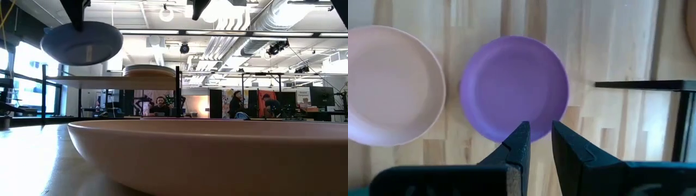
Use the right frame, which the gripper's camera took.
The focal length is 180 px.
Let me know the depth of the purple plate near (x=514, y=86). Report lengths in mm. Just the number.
337
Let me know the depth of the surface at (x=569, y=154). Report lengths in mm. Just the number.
73
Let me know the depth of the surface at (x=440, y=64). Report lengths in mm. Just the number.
318
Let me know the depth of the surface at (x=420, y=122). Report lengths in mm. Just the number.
320
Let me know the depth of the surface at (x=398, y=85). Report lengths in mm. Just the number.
308
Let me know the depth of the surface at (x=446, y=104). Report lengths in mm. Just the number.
327
